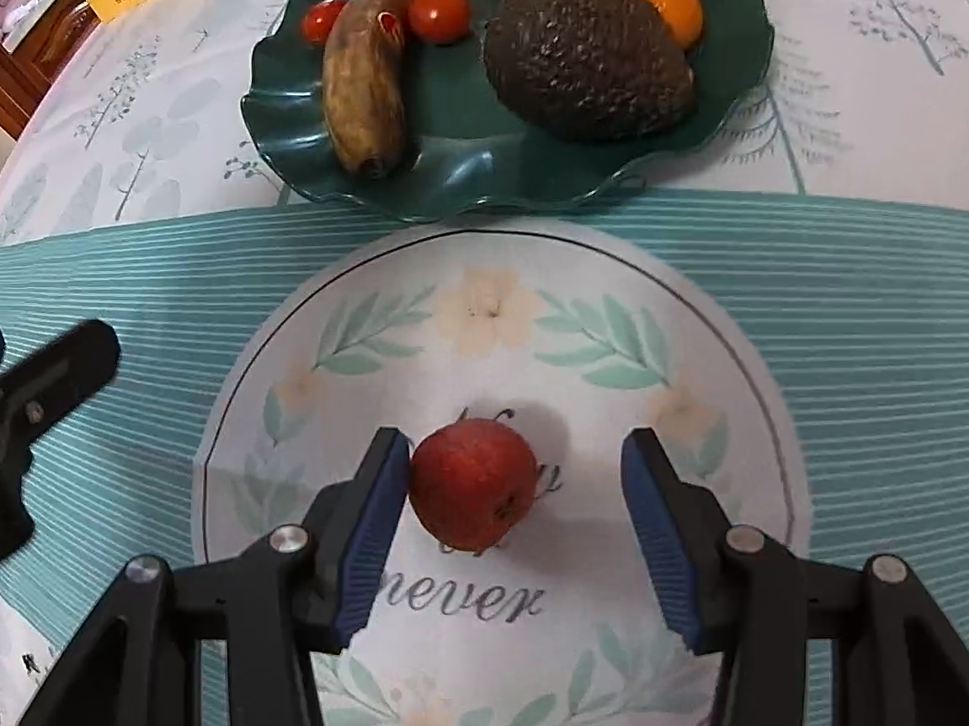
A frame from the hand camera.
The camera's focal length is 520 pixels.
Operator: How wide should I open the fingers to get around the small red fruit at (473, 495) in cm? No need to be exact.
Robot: 3
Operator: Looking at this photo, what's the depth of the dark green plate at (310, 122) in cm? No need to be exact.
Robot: 20
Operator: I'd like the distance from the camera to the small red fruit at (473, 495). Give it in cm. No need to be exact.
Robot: 11
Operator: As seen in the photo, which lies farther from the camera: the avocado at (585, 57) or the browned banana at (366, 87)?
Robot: browned banana
